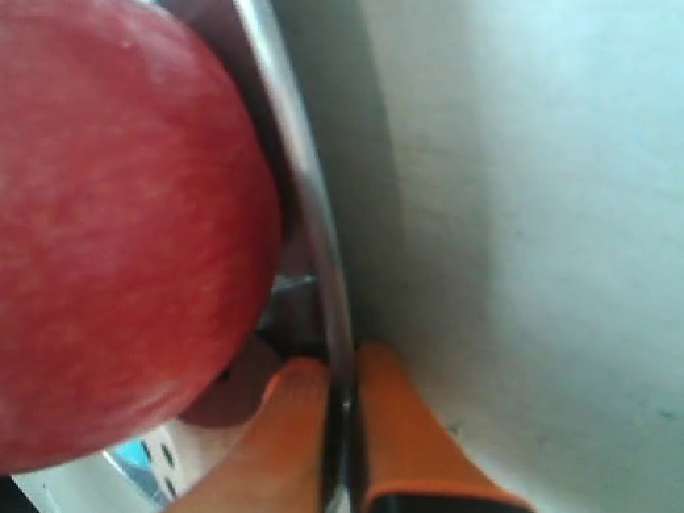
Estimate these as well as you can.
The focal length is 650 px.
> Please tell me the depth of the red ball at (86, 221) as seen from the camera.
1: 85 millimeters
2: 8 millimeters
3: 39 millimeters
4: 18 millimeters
1
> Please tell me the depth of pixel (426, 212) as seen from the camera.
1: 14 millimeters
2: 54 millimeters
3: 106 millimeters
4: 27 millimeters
3
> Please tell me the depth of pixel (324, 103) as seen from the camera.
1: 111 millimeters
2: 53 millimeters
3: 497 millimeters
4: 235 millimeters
1
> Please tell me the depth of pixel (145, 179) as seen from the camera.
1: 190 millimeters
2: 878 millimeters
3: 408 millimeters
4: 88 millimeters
4
